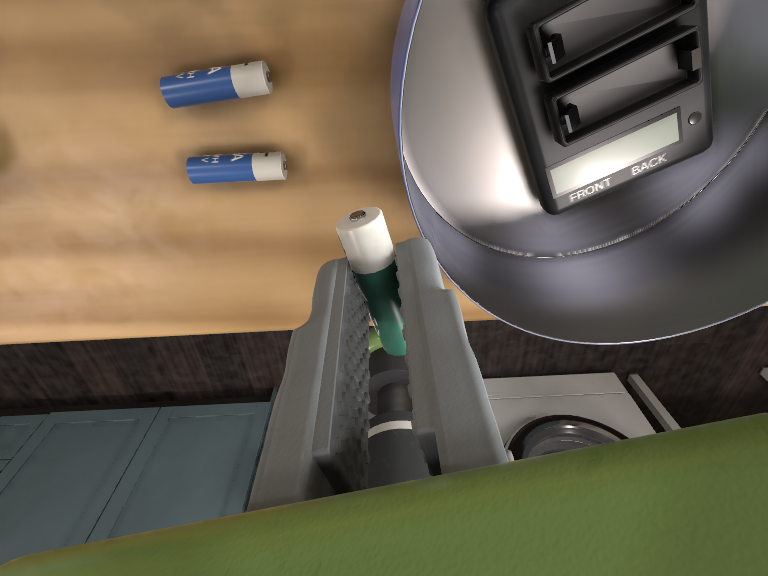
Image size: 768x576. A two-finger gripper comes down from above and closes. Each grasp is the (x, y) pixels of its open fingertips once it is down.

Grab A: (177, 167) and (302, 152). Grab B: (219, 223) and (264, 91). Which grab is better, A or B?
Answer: A

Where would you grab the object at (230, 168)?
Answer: [[232, 129], [249, 197]]

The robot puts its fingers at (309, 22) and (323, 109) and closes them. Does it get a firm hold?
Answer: No

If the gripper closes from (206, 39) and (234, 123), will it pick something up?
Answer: Yes

